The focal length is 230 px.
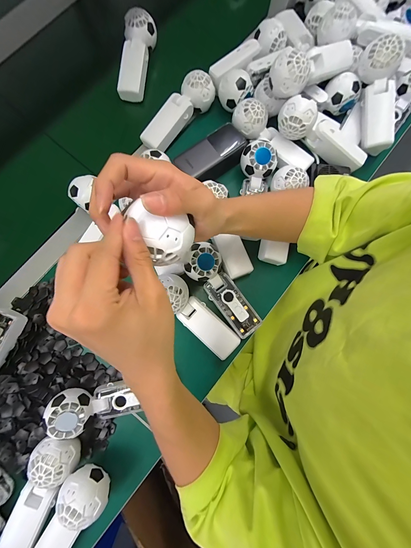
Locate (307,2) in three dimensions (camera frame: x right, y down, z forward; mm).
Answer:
(206, -550, 462)

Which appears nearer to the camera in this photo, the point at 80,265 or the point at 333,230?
the point at 80,265

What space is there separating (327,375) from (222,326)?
16.1 centimetres

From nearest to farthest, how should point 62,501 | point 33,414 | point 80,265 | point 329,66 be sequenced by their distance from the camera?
point 80,265 → point 62,501 → point 33,414 → point 329,66

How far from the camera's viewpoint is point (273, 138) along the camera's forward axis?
422 mm

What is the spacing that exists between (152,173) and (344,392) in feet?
0.86

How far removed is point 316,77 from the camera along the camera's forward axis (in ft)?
1.29

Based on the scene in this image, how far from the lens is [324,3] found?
1.407 ft

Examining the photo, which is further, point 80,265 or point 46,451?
point 46,451

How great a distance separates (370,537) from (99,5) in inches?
56.93

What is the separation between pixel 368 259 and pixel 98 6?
1272mm

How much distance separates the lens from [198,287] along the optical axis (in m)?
0.40

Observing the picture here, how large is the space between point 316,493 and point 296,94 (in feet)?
1.72

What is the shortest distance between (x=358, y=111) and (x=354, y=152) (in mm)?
97

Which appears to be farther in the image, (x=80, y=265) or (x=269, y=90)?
(x=269, y=90)

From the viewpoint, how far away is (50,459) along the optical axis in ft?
1.03

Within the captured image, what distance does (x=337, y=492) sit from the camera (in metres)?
0.18

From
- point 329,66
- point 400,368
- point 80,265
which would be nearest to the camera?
point 80,265

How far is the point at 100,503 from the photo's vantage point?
0.975 ft

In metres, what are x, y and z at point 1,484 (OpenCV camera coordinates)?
(-0.295, 0.306, 0.331)

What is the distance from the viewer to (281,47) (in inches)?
17.23

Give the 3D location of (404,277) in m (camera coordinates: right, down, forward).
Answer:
(0.191, 0.003, 0.220)

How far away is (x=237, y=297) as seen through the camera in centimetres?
38.2
